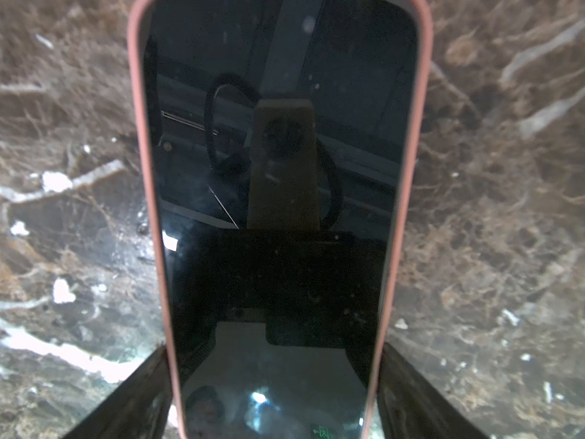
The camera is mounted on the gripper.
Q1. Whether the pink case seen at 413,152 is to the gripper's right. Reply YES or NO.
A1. YES

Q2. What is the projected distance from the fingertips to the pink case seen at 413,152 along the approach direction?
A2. 1.3 cm

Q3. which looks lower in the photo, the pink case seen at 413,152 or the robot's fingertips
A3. the robot's fingertips

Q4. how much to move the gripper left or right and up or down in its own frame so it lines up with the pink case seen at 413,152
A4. right 4.2 cm and up 7.1 cm

